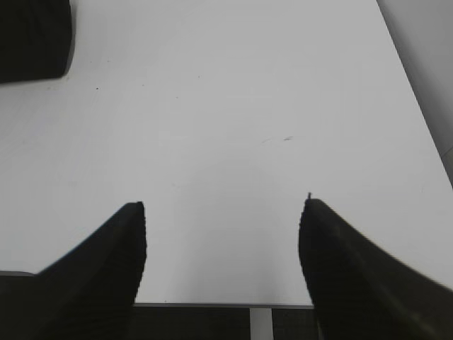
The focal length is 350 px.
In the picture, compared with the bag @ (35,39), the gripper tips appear lower.
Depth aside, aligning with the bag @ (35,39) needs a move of 7.7 in left and 1.3 in up.
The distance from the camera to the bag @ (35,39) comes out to 14.7 in.
